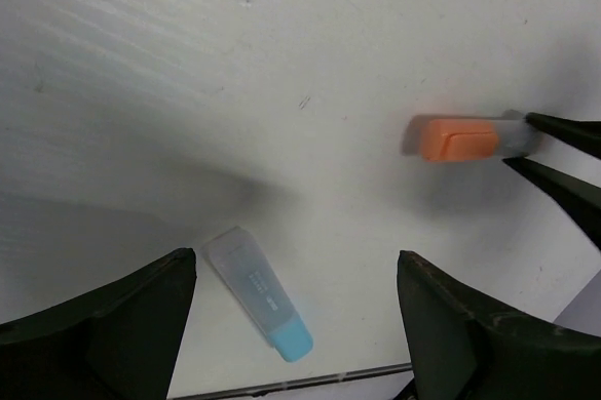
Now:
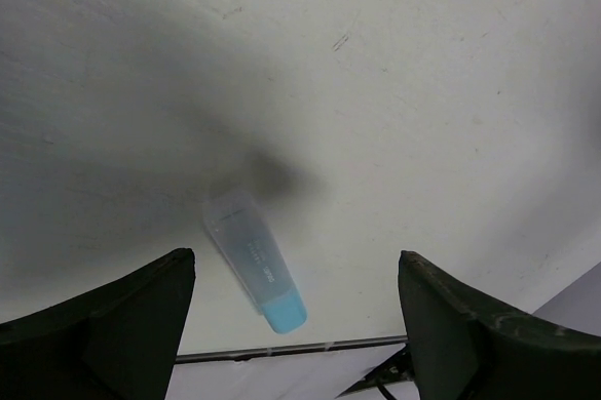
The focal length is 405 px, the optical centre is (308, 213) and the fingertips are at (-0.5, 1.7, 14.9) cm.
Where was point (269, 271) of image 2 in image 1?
[272, 299]
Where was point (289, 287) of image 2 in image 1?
[292, 314]
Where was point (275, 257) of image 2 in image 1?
[275, 285]
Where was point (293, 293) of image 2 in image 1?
[296, 320]
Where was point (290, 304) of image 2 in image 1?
[295, 330]
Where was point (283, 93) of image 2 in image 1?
[262, 143]
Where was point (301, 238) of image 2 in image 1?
[295, 264]
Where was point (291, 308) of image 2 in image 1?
[297, 334]
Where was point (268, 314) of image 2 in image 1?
[277, 343]
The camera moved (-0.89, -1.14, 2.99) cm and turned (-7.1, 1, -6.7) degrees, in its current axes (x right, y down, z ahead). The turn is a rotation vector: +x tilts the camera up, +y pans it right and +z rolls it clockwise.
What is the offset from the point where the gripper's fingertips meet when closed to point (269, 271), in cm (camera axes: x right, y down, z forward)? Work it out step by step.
Same point in image 1: (272, 299)
Lens distortion: small
Without the rotation = (272, 299) rotated by (7.1, -1, 6.7) degrees = (259, 243)
Disparity in y = 243 - 271 = -28 px
Pixels from centre = 243 - 213 = 30 px
Depth = (focal length × move down - pixels from centre × move ahead) / disparity = (405 × (-1.14) - 30 × 2.99) / (-28) = (-461.7 - 89.7) / (-28) = -551.4 / (-28) = 19.7 cm
Right of the camera = (x - centre x) × depth / focal length = (269 - 308) × 19.7 / 405 = -1.9 cm
Down from the camera = (y - centre y) × depth / focal length = (271 - 213) × 19.7 / 405 = 2.8 cm
From the fingertips = (right, down, depth) - fingertips = (-1.9, 2.8, 19.7) - (-0.5, 1.7, 14.9) = (-1.4, 1.1, 4.8) cm
Between the fingers? no
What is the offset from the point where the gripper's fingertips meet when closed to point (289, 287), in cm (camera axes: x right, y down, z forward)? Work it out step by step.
Same point in image 1: (292, 314)
Lens distortion: small
Without the rotation = (292, 314) rotated by (7.1, -1, 6.7) degrees = (277, 259)
Disparity in y = 259 - 287 = -28 px
Pixels from centre = 259 - 213 = 46 px
Depth = (focal length × move down - pixels from centre × move ahead) / disparity = (405 × (-1.14) - 46 × 2.99) / (-28) = (-461.7 - 137.54) / (-28) = -599.24 / (-28) = 21.4 cm
Right of the camera = (x - centre x) × depth / focal length = (289 - 308) × 21.4 / 405 = -1.0 cm
Down from the camera = (y - centre y) × depth / focal length = (287 - 213) × 21.4 / 405 = 3.9 cm
From the fingertips = (right, down, depth) - fingertips = (-1.0, 3.9, 21.4) - (-0.5, 1.7, 14.9) = (-0.5, 2.2, 6.5) cm
Between the fingers? no
